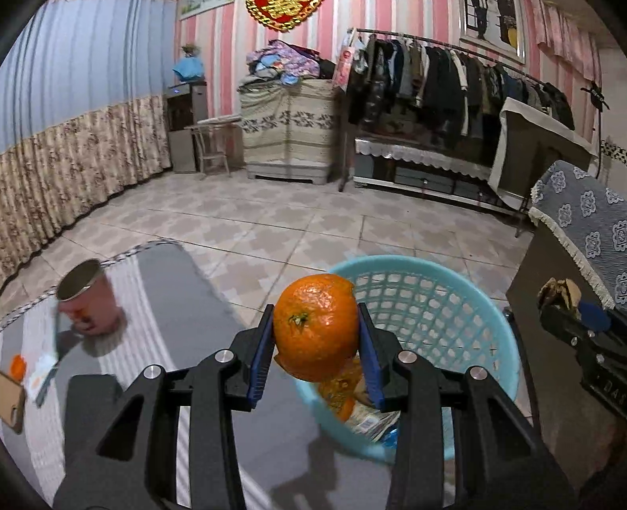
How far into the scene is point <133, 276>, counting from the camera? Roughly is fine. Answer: ~28 centimetres
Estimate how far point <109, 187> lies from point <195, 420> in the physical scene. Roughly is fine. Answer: ~271 centimetres
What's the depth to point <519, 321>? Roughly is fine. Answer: ~69 centimetres
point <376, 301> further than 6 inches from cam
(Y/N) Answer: Y
